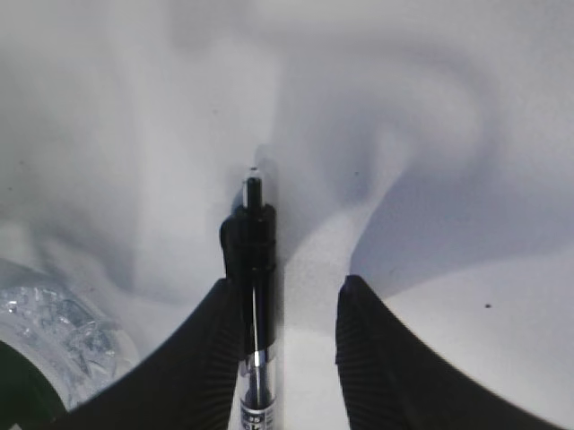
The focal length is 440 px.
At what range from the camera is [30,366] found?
0.129 metres

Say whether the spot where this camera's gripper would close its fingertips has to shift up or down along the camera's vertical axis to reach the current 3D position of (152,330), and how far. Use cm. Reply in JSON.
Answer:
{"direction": "down", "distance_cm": 2.0}

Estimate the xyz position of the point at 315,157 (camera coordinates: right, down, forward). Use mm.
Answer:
(7, -10, 113)

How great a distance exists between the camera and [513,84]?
0.310ft

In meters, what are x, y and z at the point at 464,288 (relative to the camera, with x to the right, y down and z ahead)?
(0.046, 0.024, 0.115)

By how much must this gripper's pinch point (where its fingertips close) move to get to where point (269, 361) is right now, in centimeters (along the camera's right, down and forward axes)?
(-0.5, 2.5, 1.5)

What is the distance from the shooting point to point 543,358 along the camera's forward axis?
0.117m

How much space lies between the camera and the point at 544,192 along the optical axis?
101 millimetres

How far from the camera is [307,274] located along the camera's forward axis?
127mm

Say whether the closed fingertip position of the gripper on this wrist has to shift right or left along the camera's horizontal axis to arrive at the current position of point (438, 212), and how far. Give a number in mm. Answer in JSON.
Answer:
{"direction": "right", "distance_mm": 38}

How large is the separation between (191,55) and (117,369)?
117 mm

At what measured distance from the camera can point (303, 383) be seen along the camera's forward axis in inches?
5.66

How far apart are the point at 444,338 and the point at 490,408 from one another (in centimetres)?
6.2

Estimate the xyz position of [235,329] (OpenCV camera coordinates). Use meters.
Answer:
(-0.013, 0.032, 0.107)

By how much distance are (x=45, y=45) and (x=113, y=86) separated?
0.87 inches

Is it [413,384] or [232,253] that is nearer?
[413,384]

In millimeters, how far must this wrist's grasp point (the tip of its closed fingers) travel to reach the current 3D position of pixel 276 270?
9

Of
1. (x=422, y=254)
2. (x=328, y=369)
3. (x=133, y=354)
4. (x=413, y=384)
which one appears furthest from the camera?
(x=133, y=354)

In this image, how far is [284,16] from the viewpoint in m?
0.102

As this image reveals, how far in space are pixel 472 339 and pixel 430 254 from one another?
0.093 feet

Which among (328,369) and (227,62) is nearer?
(227,62)

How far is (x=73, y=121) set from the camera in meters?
0.129

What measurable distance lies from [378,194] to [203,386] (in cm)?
6.2

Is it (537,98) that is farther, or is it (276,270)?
(276,270)

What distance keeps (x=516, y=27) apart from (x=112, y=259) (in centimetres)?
13.0

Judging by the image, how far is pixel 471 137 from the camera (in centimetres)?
10.1

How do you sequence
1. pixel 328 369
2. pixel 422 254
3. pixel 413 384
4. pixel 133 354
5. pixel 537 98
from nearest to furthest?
pixel 413 384 → pixel 537 98 → pixel 422 254 → pixel 328 369 → pixel 133 354
